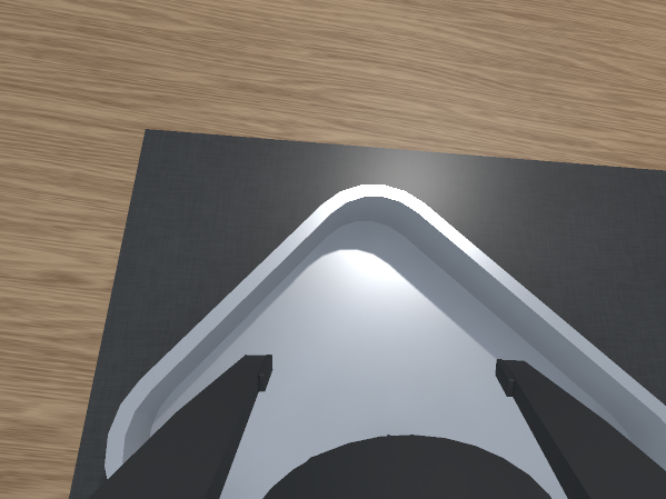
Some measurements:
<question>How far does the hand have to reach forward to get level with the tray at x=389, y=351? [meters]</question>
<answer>0.075 m.</answer>
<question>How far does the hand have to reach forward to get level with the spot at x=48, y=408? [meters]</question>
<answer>0.044 m.</answer>
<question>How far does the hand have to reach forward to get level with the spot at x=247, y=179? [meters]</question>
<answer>0.123 m.</answer>
